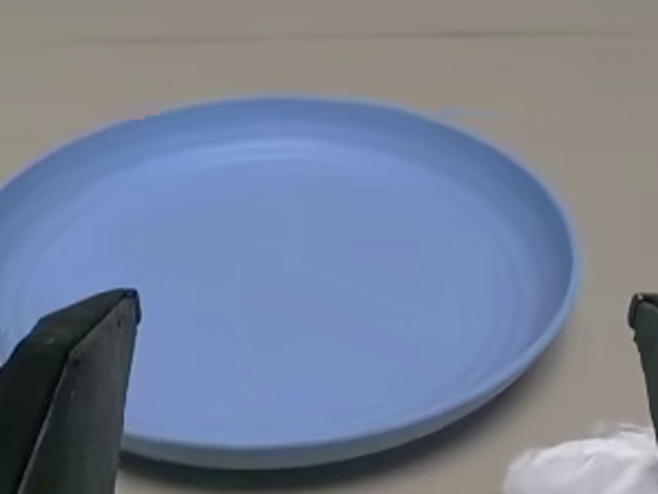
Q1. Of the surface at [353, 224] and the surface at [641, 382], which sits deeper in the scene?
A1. the surface at [353, 224]

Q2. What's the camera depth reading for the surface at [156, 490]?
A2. 8.5 inches

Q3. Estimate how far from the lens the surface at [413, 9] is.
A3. 20.7 inches

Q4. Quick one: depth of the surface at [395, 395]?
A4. 9.2 inches

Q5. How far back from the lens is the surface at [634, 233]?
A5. 12.3 inches

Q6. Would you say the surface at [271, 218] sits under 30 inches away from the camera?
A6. yes

